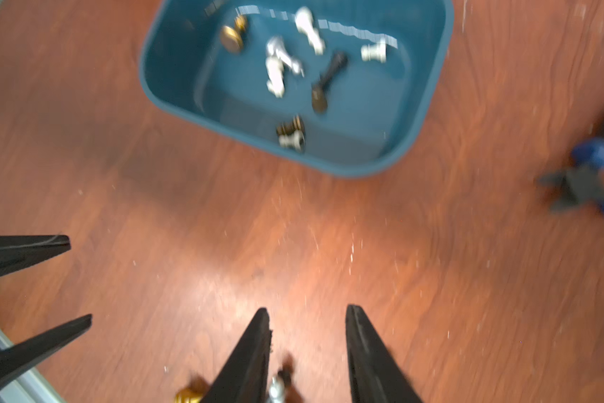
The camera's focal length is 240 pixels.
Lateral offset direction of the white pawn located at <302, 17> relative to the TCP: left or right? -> Left for the white pawn located at <302, 17>.
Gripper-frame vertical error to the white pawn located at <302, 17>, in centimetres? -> It's 12.3 centimetres up.
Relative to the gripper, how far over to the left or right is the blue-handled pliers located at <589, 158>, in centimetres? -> 21.0 centimetres right, more or less.
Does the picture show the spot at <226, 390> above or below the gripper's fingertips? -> In the picture, the spot at <226, 390> is below the gripper's fingertips.
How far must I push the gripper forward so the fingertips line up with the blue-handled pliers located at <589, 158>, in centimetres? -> Close to 11.1 centimetres.
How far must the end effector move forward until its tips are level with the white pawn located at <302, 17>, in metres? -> It's 0.230 metres.
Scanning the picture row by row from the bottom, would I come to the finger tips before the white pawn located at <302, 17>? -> Yes.
